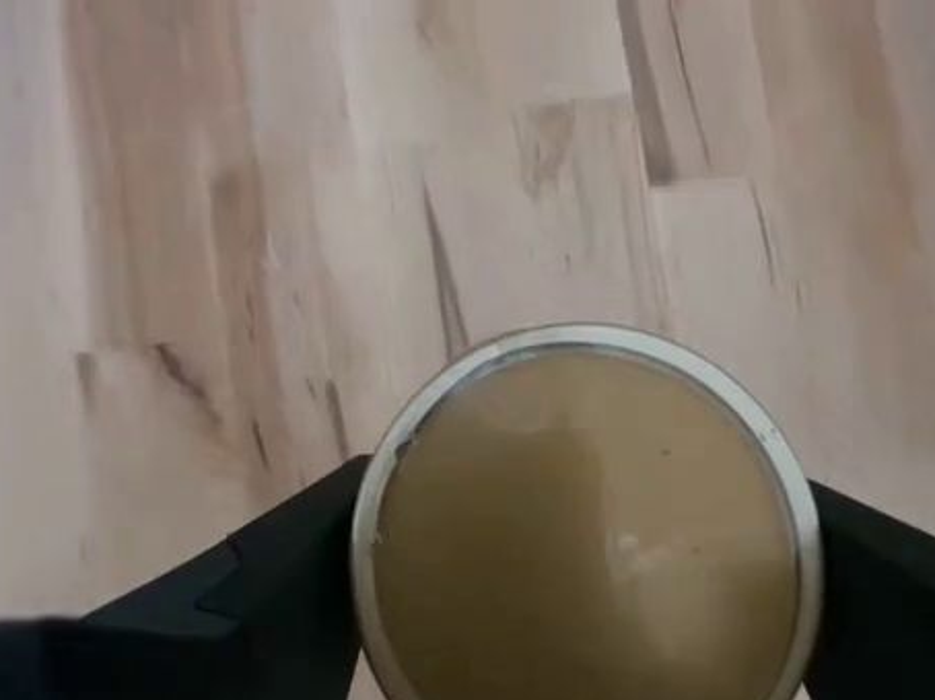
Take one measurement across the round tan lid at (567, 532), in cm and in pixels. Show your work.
Real span: about 5.9 cm
Endpoints: (353, 532), (818, 532)
Span in the image = 818 - 353 = 465 px
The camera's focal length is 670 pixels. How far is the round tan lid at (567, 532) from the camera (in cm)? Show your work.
Distance from the camera = focal length * real span / span in the image = 670 * 5.9 / 465 = 8.5 cm
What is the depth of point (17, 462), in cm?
19.0
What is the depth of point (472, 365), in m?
0.09
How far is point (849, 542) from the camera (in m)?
0.08
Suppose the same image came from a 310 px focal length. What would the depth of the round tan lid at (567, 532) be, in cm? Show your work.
Distance from the camera = focal length * real span / span in the image = 310 * 5.9 / 465 = 3.9 cm
